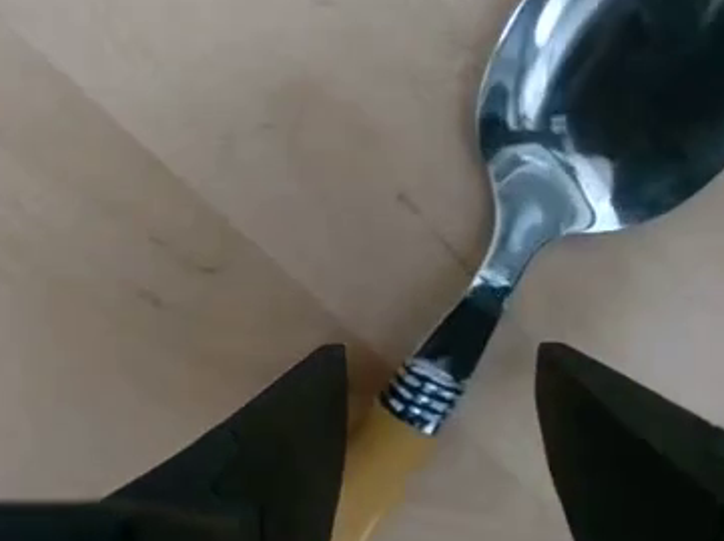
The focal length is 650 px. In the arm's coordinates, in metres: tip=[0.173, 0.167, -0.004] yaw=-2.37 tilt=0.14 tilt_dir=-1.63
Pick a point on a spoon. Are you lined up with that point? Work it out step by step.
Spoon: pixel (612, 115)
Going straight down, the gripper lands at: (438, 367)
Error right in the picture ≈ 0.026 m
Error up in the picture ≈ 0.042 m
Picture right, in the arm's axes = (cos(yaw), sin(yaw)) = (cos(-2.37), sin(-2.37)) = (-0.717, -0.697)
Picture up, in the arm's axes = (-sin(yaw), cos(yaw)) = (0.697, -0.717)
Move = error right × picture right + error up × picture up = 0.026 × (-0.717, -0.697) + 0.042 × (0.697, -0.717) = (0.011, -0.048) m
Goal = tip + move = (0.173, 0.167) + (0.011, -0.048) = (0.184, 0.119) m
Length of the move = √(0.011² + (-0.048)²) = 0.049 m
Lined up (within 0.02 m)? 0.049 ≥ 0.02, so no
